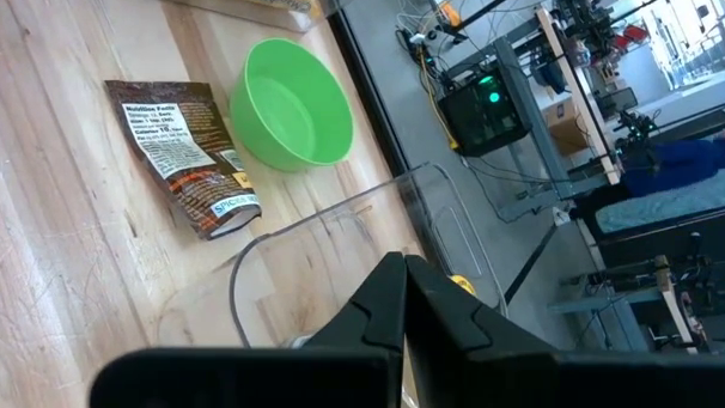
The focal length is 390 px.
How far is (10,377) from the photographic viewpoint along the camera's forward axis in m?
0.185

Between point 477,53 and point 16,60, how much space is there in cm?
312.8

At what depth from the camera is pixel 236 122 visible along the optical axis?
322mm

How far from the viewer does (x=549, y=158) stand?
2785mm

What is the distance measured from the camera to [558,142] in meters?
3.386

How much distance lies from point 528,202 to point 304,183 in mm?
3134

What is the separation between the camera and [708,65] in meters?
3.229

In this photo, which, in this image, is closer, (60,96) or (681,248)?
(60,96)

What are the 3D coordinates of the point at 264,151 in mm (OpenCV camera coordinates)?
(-80, -43, 322)

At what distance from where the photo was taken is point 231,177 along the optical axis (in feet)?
0.919

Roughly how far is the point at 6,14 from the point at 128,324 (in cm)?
19.7

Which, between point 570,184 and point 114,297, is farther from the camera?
point 570,184

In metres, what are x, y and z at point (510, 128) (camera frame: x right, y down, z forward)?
(1.058, -0.539, 2.758)

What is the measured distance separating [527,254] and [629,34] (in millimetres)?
2122

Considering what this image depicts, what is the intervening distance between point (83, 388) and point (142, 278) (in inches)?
2.50

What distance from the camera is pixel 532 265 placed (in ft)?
11.112

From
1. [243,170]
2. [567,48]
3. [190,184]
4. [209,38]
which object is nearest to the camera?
[190,184]

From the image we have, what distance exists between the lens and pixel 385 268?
9.2 centimetres

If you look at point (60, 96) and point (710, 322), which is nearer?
point (60, 96)

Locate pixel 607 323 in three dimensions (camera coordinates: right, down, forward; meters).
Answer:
(2.077, 1.016, 3.238)

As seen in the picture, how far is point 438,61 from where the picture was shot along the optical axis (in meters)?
3.141

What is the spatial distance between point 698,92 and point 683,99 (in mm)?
109

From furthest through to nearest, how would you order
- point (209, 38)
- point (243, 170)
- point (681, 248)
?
point (681, 248) → point (209, 38) → point (243, 170)
